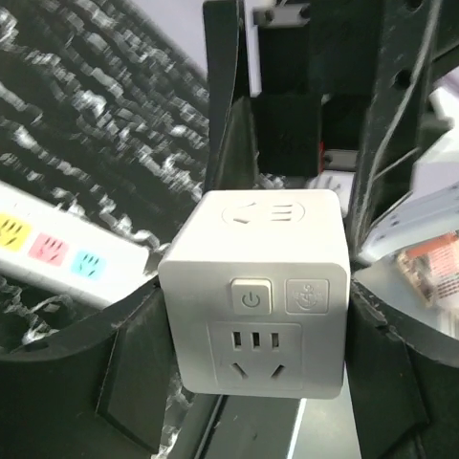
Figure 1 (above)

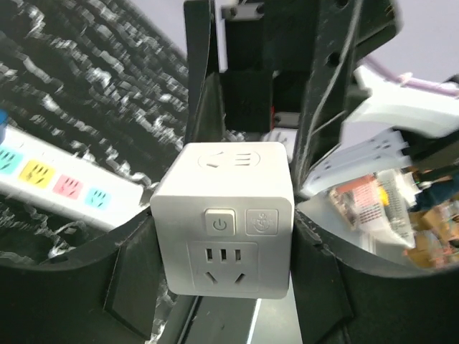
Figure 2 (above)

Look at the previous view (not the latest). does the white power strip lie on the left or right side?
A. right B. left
B. left
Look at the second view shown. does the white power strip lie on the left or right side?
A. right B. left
B. left
